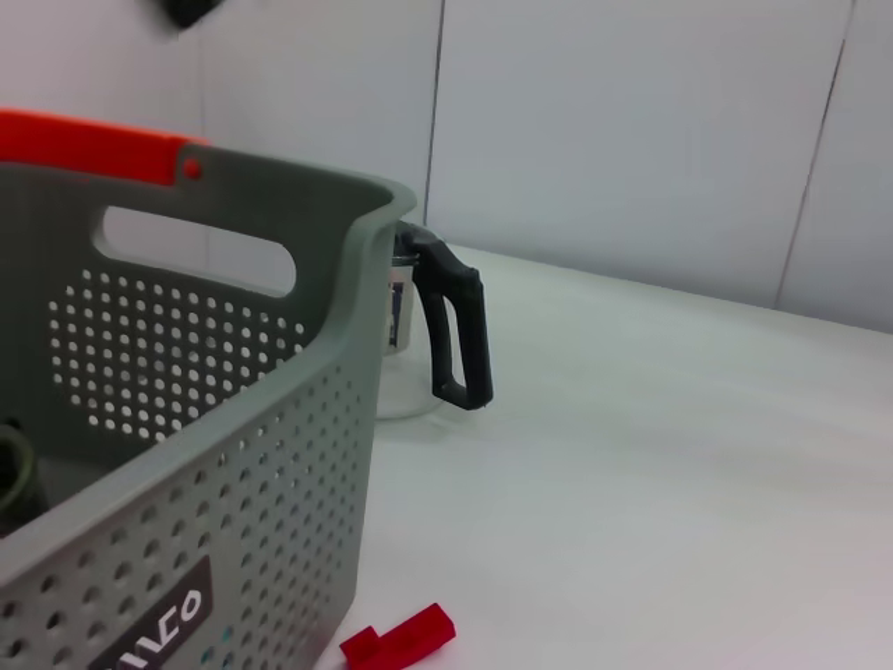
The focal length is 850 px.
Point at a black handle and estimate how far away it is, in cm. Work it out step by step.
Position in the image: (441, 275)
Endpoints: (434, 235), (473, 409)
Size in the image = sqrt((473 - 434)**2 + (409 - 235)**2) = 178 px
Real size ~ 11.4 cm
Distance from the camera = focal length * real size / size in the image = 850 * 11.4 / 178 = 54.4 cm
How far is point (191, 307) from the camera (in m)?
0.41
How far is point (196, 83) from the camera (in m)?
0.59
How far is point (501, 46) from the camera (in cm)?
86.7
